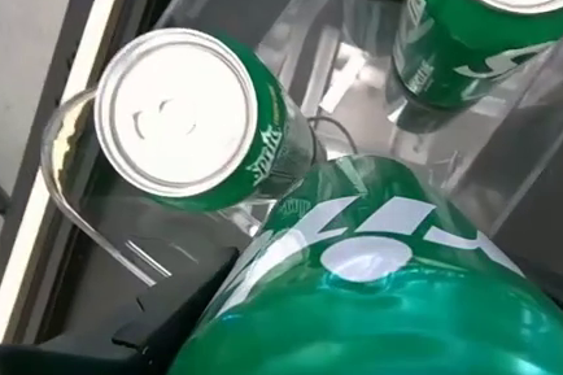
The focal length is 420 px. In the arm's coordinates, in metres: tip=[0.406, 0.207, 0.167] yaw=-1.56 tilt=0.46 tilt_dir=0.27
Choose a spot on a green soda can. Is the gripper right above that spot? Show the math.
Green soda can: at (379, 322)
Going straight down, the gripper lands at: (366, 270)
Gap right in the image ≈ 0.004 m
Gap up in the image ≈ -0.002 m
Image right, in the arm's axes = (cos(yaw), sin(yaw)) = (cos(-1.56), sin(-1.56)) = (0.011, -1.000)
Image up, in the arm's axes = (-sin(yaw), cos(yaw)) = (1.000, 0.011)
Move = gap right · image right + gap up · image up = 0.004 · (0.011, -1.000) + (-0.002) · (1.000, 0.011) = (-0.002, -0.004) m
Target = tip + move = (0.406, 0.207) + (-0.002, -0.004) = (0.404, 0.203) m
Distance to move = √((-0.002)² + (-0.004)²) = 0.004 m
Lined up (within 0.02 m)? 0.004 < 0.02, so yes
